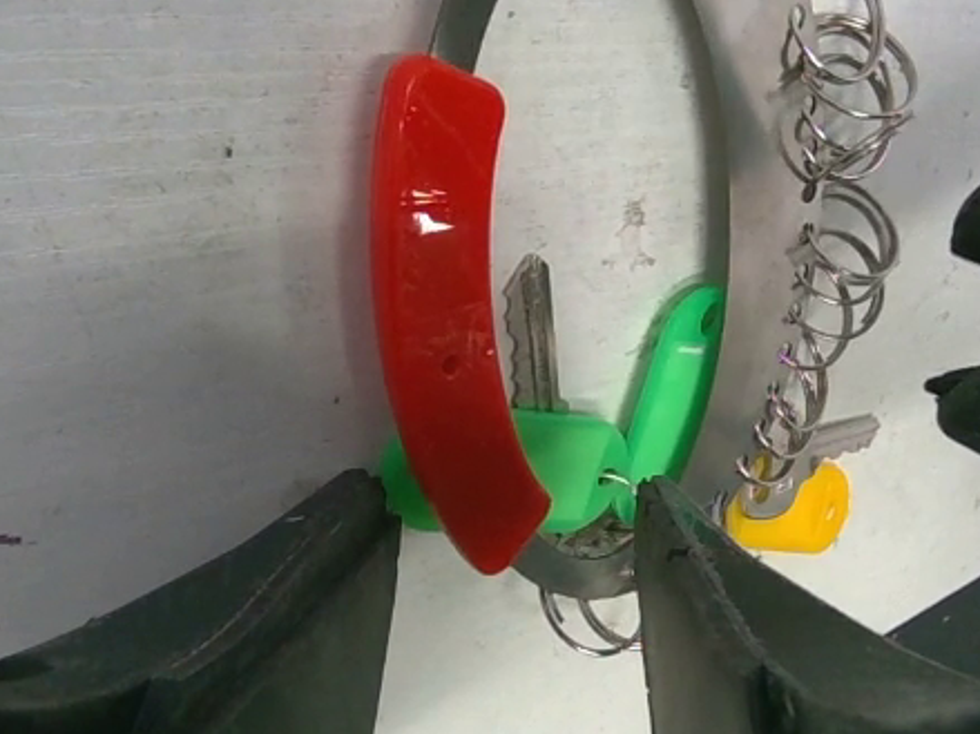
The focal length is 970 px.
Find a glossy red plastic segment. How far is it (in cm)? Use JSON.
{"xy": [443, 110], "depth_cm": 12.4}
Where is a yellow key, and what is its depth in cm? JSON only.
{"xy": [798, 534], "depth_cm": 23.0}
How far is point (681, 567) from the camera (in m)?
0.10
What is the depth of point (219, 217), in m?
0.12
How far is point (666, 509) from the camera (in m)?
0.12
